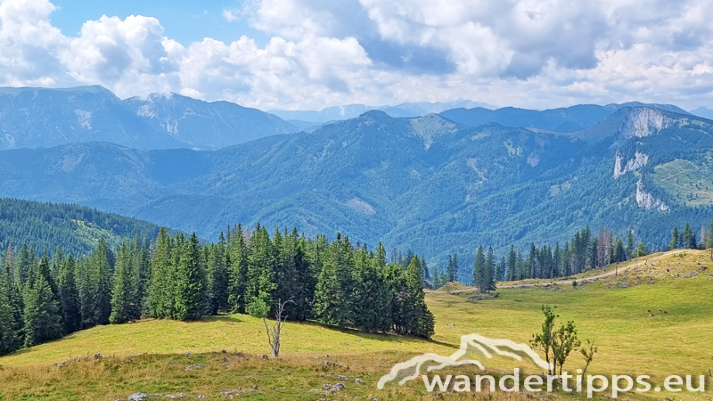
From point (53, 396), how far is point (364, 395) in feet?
67.0

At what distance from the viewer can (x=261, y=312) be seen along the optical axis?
7788cm

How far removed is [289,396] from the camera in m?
32.6

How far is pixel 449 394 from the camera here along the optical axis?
35938mm

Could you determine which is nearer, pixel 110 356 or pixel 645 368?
pixel 110 356

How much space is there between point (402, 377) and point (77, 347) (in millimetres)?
49070

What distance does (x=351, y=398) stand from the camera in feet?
107

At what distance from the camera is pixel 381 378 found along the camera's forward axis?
40562 mm

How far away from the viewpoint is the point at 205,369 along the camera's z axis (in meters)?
39.7

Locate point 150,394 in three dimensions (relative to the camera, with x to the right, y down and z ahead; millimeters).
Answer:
(-13673, 12846, 31812)

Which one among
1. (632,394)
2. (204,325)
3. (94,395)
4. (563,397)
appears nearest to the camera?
(94,395)

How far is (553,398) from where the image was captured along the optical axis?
38.4m

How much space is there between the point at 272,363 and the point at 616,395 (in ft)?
109

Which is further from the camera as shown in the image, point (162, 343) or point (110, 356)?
point (162, 343)

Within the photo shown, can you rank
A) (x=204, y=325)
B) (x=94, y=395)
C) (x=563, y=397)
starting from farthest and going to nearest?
(x=204, y=325)
(x=563, y=397)
(x=94, y=395)

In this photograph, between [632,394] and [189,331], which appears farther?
[189,331]

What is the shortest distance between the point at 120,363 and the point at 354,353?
28734 mm

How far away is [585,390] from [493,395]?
53.3 feet

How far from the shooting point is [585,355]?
45.8 m

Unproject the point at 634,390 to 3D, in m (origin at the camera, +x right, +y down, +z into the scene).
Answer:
(30.51, 20.91, 52.75)

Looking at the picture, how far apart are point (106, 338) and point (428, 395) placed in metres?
55.1

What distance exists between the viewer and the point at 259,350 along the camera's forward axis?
5719 cm

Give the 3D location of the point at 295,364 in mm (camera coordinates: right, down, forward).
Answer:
(-5524, 14879, 43438)
